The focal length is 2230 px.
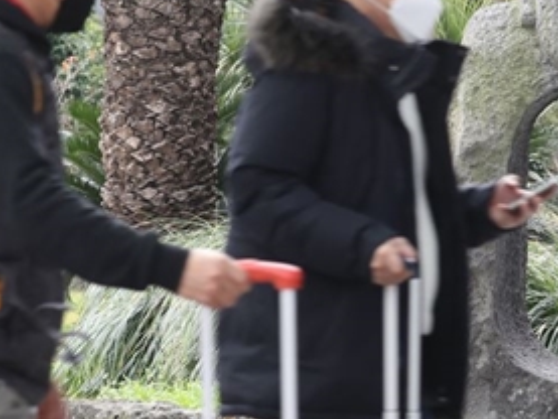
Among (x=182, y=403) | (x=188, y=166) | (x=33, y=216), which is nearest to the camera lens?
(x=33, y=216)

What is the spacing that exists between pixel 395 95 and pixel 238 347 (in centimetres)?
64

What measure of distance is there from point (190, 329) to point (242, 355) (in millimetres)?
6991

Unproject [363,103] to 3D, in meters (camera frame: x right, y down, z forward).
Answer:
(0.18, -0.23, 4.80)

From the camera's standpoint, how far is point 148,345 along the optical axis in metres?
12.2

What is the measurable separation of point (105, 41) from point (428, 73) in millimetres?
9571

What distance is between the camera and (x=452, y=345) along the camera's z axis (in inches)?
192

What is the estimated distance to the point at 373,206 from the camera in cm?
481

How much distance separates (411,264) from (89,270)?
2.85 ft

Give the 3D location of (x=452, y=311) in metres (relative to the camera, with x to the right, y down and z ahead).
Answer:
(0.38, 0.22, 4.86)

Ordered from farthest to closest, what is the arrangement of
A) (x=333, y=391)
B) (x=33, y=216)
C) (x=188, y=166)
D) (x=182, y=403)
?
(x=188, y=166)
(x=182, y=403)
(x=333, y=391)
(x=33, y=216)

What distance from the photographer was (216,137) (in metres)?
14.3

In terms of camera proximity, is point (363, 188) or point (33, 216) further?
point (363, 188)

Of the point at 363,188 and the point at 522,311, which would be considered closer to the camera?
the point at 363,188

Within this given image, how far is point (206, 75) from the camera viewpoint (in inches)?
550

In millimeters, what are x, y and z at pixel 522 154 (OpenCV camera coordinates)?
(1226, -279, 11199)

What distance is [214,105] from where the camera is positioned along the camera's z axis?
1401 cm

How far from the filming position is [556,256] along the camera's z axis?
42.3 feet

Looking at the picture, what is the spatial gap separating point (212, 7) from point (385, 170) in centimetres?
924

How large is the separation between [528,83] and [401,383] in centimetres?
644

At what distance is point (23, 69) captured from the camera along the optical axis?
4.04m

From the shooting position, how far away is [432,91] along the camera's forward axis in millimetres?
4871

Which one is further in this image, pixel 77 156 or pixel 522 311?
pixel 77 156
